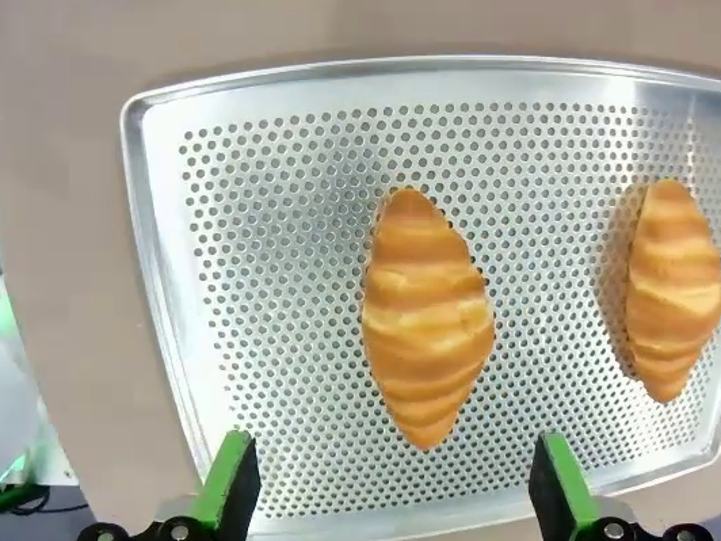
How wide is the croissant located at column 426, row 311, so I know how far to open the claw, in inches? roughly 2.6 inches
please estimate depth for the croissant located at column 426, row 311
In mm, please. About 230 millimeters.
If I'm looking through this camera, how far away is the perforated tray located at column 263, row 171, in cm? It's 24.1 centimeters away.
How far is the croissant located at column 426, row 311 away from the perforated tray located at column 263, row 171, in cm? Just about 11.0 centimeters.
